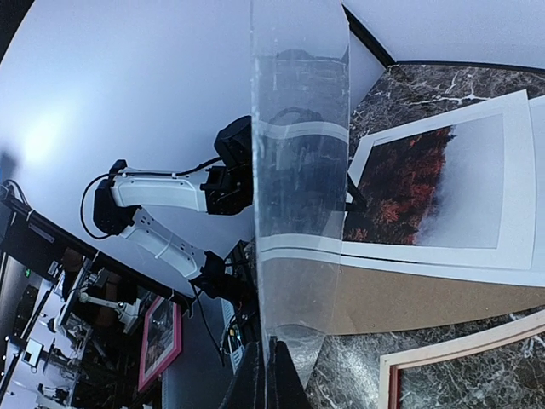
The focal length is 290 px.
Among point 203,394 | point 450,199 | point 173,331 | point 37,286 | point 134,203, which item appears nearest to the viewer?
point 450,199

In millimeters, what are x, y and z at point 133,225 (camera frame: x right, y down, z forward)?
(-263, 40, 542)

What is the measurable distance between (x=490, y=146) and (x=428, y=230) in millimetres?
169

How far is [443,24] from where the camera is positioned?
45.1 cm

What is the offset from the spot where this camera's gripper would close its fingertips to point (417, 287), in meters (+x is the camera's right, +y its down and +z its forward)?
(0.212, 0.062, 0.263)

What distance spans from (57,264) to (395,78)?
1212mm

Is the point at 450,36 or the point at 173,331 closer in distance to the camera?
the point at 450,36

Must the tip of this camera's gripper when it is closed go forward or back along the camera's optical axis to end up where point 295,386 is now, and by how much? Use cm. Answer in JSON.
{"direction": "back", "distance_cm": 3.0}

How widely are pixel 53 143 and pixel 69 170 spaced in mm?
92

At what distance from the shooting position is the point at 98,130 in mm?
675

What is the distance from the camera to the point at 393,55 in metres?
0.726

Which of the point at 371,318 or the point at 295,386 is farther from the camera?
the point at 371,318

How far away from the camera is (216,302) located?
800mm

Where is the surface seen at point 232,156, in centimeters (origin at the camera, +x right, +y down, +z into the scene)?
(-4.7, -7.2, 42.7)

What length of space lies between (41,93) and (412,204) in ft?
2.989

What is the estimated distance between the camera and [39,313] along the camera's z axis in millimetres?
2817

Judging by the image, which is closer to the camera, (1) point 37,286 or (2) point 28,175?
(2) point 28,175

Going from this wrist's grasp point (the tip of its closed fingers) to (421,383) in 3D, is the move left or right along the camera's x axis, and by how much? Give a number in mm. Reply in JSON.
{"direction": "right", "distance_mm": 192}

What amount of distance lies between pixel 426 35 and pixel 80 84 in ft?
2.843

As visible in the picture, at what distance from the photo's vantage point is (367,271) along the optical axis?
0.448 metres

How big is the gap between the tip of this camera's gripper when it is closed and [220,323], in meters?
0.684

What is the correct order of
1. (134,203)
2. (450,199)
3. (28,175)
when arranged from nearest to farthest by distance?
(450,199), (134,203), (28,175)

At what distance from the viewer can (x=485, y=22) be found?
35.0 cm

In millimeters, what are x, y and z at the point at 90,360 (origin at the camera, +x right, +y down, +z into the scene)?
(-2032, 1802, 2660)

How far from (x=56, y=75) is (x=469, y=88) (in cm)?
96.9

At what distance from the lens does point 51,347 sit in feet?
8.178

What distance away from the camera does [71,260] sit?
0.877 m
